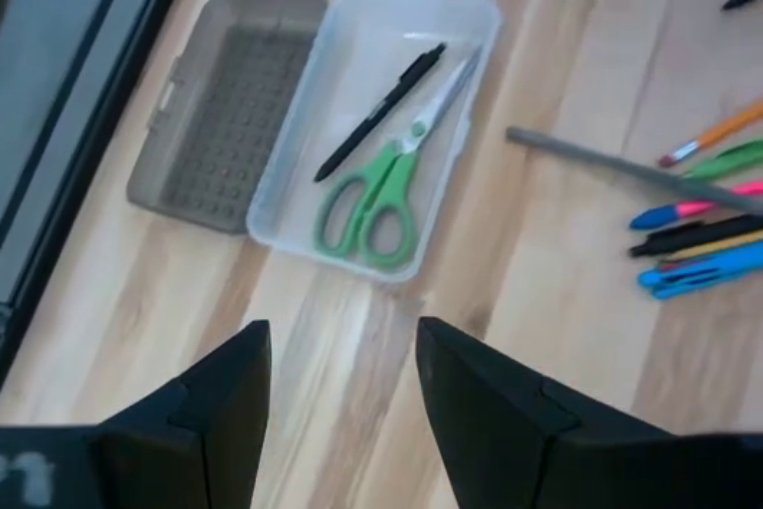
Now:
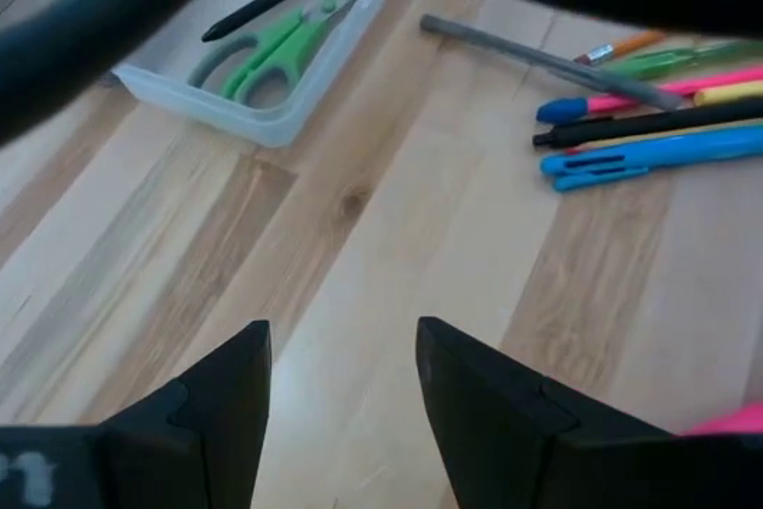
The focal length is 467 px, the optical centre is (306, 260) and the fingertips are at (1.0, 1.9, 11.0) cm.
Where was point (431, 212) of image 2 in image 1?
[546, 325]
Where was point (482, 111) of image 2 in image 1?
[576, 222]
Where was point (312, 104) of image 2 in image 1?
[427, 242]
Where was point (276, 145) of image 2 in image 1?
[403, 280]
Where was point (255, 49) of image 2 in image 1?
[364, 188]
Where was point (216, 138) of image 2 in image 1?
[348, 273]
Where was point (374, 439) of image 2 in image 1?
out of view
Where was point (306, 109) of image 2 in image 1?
[424, 250]
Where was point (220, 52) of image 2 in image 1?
[333, 196]
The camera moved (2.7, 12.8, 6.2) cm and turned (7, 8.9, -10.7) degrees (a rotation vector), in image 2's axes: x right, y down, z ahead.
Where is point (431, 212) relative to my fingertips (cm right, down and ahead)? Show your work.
Match in image 1: (546, 325)
Lens distortion: small
Without the rotation = (546, 325) rotated by (-7, -8.9, 10.7) degrees = (446, 414)
Parallax in y = 414 − 212 = 202 px
Pixels from centre = 414 − 260 = 154 px
Depth = (focal length × move down − pixels from centre × move ahead) / parallax = (467 × 12.8 − 154 × 6.2) / 202 = (5977.6 − 954.8) / 202 = 5022.8 / 202 = 24.9 cm
Right of the camera = (x − centre x) × depth / focal length = (431 − 306) × 24.9 / 467 = 6.7 cm
Down from the camera = (y − centre y) × depth / focal length = (212 − 260) × 24.9 / 467 = -2.6 cm
From the fingertips = (right, down, depth) − fingertips = (6.7, -2.6, 24.9) − (1.0, 1.9, 11.0) = (5.7, -4.5, 13.9) cm
Would closing now pinch that exact spot? no
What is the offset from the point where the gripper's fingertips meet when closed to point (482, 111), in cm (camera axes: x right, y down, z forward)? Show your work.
Match in image 1: (576, 222)
Lens distortion: small
Without the rotation = (576, 222) rotated by (-7, -8.9, 10.7) degrees = (485, 320)
Parallax in y = 320 − 111 = 209 px
Pixels from centre = 320 − 260 = 60 px
Depth = (focal length × move down − pixels from centre × move ahead) / parallax = (467 × 12.8 − 60 × 6.2) / 209 = (5977.6 − 372) / 209 = 5605.6 / 209 = 26.8 cm
Right of the camera = (x − centre x) × depth / focal length = (482 − 306) × 26.8 / 467 = 10.1 cm
Down from the camera = (y − centre y) × depth / focal length = (111 − 260) × 26.8 / 467 = -8.6 cm
From the fingertips = (right, down, depth) − fingertips = (10.1, -8.6, 26.8) − (1.0, 1.9, 11.0) = (9.1, -10.5, 15.8) cm
Would closing now pinch that exact spot? no
